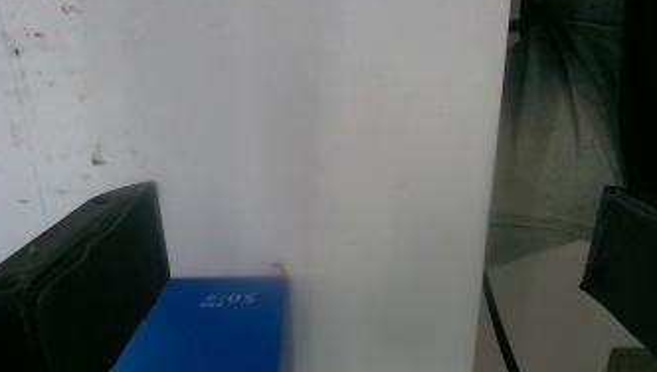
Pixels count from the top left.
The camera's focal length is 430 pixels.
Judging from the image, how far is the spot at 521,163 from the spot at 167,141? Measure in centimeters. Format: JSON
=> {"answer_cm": 31.1}
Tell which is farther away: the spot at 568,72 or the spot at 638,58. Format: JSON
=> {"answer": "spot at 568,72"}
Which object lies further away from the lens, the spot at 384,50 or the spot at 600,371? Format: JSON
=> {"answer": "spot at 600,371"}
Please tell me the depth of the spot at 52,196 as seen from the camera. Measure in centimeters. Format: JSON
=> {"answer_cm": 27.9}
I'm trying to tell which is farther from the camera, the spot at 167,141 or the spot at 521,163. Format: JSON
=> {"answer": "spot at 521,163"}
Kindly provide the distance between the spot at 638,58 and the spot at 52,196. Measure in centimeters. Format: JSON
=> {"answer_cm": 45.3}
